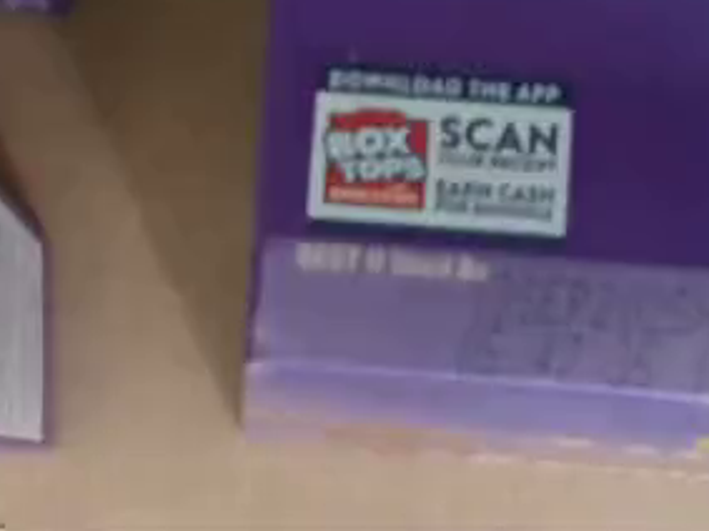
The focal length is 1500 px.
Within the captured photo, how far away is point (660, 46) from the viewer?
5.81 inches

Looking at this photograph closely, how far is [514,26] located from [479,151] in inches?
0.51

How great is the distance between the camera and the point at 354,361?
0.14m

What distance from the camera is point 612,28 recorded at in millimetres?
148

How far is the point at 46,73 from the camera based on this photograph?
34.3cm

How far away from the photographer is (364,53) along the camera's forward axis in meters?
0.14

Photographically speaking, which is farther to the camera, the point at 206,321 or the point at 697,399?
the point at 206,321

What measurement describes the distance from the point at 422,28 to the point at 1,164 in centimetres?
21.3

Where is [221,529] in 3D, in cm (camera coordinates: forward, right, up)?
(33.8, -3.0, -5.9)

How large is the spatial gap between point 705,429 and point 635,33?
0.04m

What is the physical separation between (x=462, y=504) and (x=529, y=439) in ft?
0.46

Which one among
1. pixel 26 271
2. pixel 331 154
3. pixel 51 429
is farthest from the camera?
pixel 51 429

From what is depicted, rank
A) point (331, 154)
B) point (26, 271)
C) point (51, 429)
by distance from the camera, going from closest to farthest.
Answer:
point (331, 154), point (26, 271), point (51, 429)

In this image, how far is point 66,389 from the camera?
0.34 metres

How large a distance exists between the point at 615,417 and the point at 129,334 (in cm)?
19.5

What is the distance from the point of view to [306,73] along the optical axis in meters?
0.14

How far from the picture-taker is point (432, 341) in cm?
14.2

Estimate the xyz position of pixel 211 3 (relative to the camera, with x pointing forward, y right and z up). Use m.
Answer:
(0.348, -0.033, 0.061)

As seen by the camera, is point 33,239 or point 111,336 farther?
point 111,336

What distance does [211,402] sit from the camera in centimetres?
34.0

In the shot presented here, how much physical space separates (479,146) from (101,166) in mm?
210

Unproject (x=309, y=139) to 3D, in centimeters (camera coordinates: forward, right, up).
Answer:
(14.3, -0.4, 1.2)

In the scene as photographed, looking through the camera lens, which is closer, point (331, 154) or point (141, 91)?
point (331, 154)
